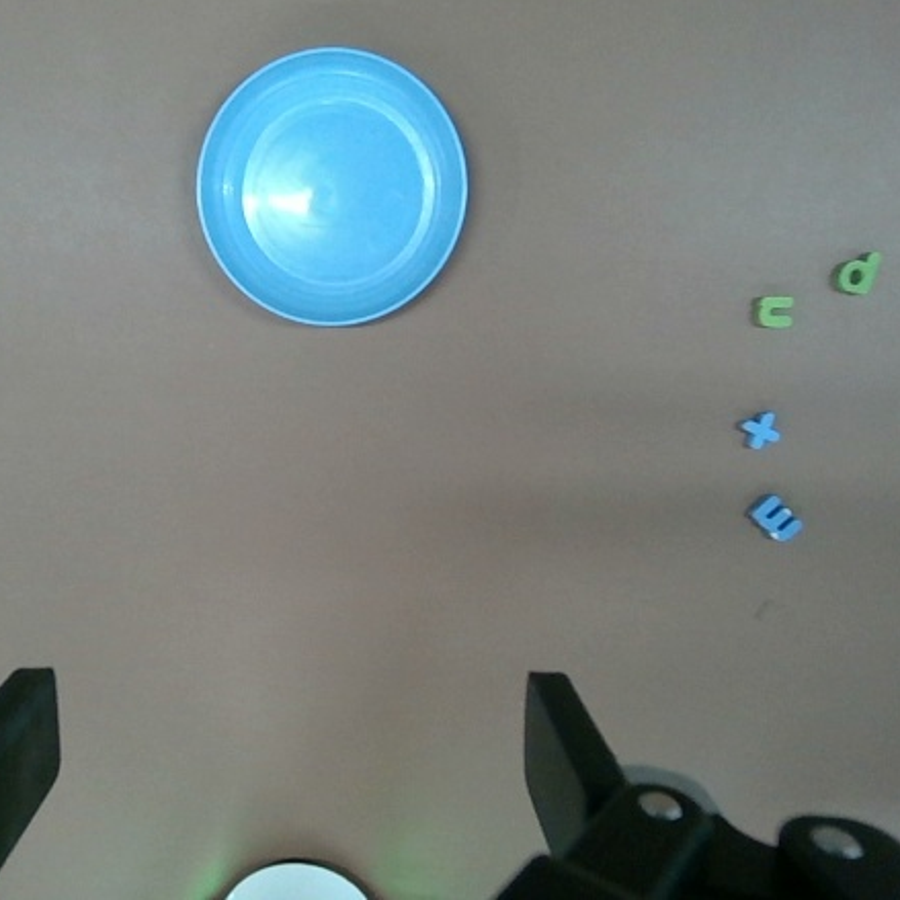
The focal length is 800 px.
Could you tell me whether the blue plate at <331, 187> would fit into a gap 9 centimetres wide? No
What's the length of the vector from the blue plate at <331, 187> to the small letters at <778, 310> in centimeters? Round it. 36 centimetres
Please report the distance between the lens and the small letters at <778, 310>. [centimeters] Round it. 61 centimetres
